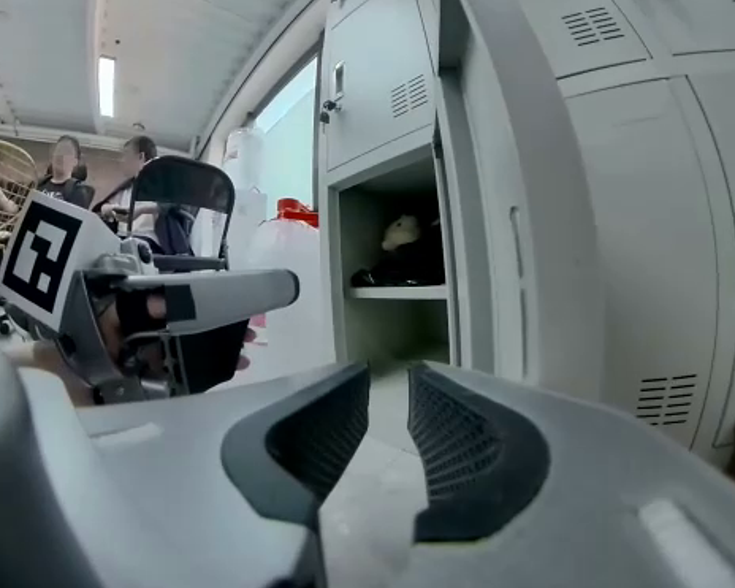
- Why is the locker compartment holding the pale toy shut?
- It isn't shut; it's open.
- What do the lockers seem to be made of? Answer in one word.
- Metal
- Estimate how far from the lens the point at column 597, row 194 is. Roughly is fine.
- about 163mm
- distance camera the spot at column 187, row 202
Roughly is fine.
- about 873mm
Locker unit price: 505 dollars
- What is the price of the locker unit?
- The locker unit's price is 505 dollars.
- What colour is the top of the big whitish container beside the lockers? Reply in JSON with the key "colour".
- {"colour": "red"}
